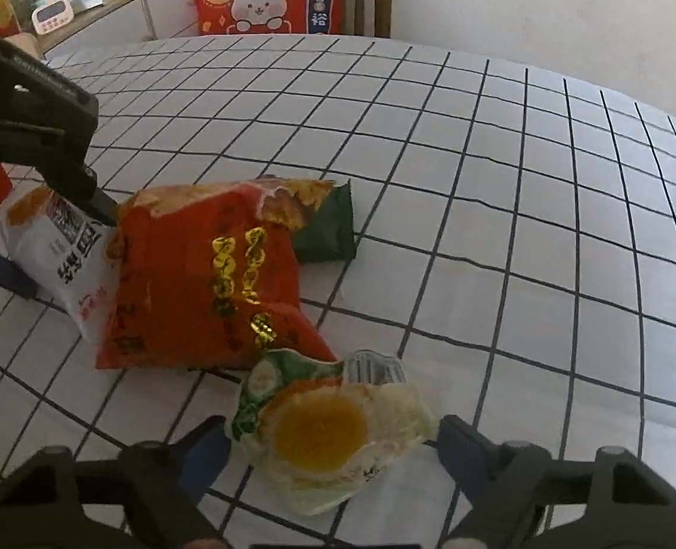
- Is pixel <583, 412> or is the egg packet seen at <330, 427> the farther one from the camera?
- My answer is pixel <583, 412>.
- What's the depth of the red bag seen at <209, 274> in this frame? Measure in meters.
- I'd estimate 0.141 meters.
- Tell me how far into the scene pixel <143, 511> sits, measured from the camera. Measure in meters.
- Roughly 0.063 meters.
